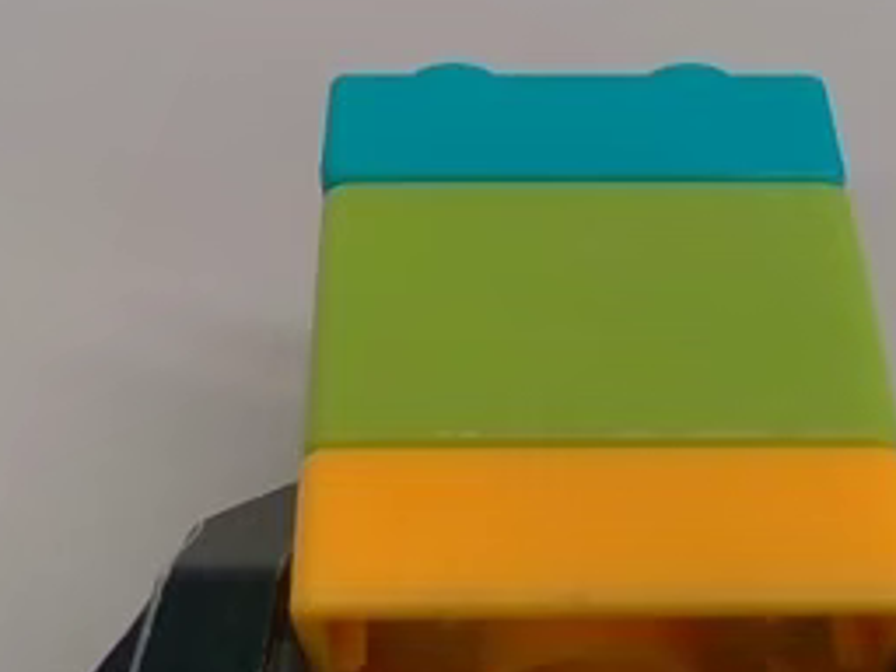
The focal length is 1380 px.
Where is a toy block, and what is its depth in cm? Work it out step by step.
Position in the image: (453, 124)
Edge pixels: (326, 126), (830, 122)
Size in the image = √((830 - 326)² + (126 - 122)²) = 504 px
True size ≈ 3.4 cm
Distance = focal length · true size / size in the image = 1380 · 3.4 / 504 = 9.3 cm
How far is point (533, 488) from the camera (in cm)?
7.3
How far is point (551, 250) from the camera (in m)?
0.08
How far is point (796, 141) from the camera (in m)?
0.09
